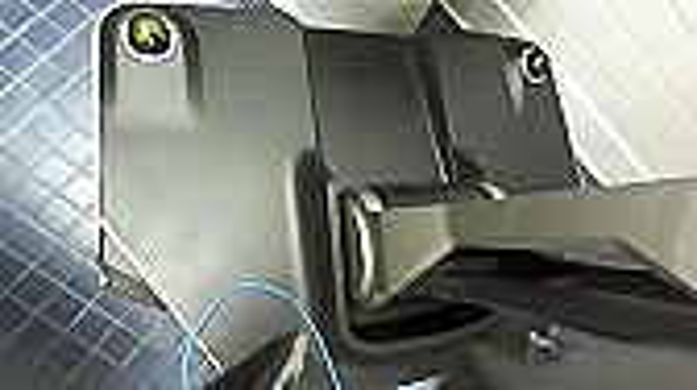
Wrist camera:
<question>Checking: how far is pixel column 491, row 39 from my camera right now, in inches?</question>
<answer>Roughly 22.3 in from the viewpoint.</answer>
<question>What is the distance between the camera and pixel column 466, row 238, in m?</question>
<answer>0.248 m, roughly.</answer>
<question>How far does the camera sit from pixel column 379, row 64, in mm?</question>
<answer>Approximately 541 mm.</answer>
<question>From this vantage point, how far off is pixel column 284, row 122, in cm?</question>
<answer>It's 42.9 cm away.</answer>
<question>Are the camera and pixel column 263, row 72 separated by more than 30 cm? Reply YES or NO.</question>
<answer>YES</answer>
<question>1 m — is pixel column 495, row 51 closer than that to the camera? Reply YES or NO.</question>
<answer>YES</answer>
